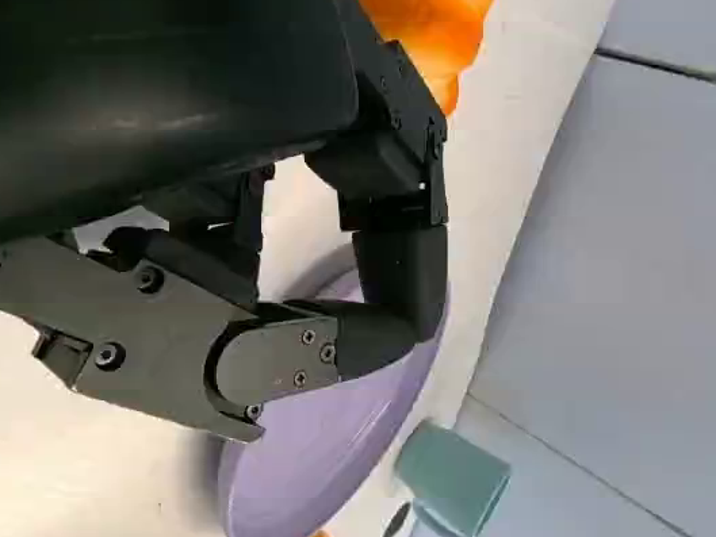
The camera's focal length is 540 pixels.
does the spot at (91, 517) sit closer to the lens than the spot at (685, 107) does
Yes

The spot at (12, 483) and the spot at (620, 365): which of them is farther from the lens? Answer in a sentence.
Of the spot at (12, 483) and the spot at (620, 365), the one with the larger depth is the spot at (620, 365).

Looking at this photo, what's the depth of the spot at (381, 482), in centimetres? Answer in a sentence.
In this image, the depth of the spot at (381, 482) is roughly 49.2 cm.

I need the actual distance from the spot at (685, 107) to the spot at (582, 502), not the on-screen one. Report lengths in centimetres. Answer in a sentence.
The vector from the spot at (685, 107) to the spot at (582, 502) has a length of 38.2 cm.

